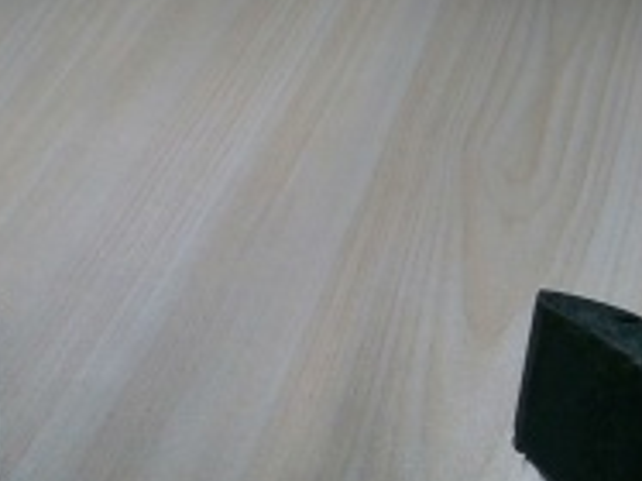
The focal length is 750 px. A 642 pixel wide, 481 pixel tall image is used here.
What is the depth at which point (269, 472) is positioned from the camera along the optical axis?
0.144 metres

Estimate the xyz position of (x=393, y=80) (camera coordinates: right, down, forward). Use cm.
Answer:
(2.0, -4.6, 22.5)

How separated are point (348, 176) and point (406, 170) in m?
0.016

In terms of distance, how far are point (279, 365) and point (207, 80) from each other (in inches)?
3.72

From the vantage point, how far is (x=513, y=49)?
241 mm

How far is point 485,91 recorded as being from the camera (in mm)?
227

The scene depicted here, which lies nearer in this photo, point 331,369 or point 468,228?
point 331,369

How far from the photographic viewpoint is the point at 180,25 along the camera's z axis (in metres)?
0.229

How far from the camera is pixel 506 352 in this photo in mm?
171

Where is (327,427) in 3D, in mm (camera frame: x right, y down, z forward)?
(1, 38, 152)

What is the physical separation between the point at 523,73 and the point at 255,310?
118 mm

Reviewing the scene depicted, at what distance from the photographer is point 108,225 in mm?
177

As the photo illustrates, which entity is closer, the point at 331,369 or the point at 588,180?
the point at 331,369

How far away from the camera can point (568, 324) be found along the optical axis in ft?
0.307

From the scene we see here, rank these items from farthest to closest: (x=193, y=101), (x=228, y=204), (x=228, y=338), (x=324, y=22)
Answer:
(x=324, y=22), (x=193, y=101), (x=228, y=204), (x=228, y=338)

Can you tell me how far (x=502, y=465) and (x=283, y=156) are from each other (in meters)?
0.093

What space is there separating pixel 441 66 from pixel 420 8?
0.094 feet

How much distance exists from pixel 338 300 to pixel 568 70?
11.4 cm

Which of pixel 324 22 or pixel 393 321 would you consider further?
pixel 324 22

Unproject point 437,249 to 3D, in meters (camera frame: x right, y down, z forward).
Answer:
(0.027, 0.002, 0.186)

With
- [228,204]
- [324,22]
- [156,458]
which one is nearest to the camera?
[156,458]

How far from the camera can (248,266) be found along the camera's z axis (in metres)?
0.175

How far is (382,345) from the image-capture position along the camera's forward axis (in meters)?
0.166
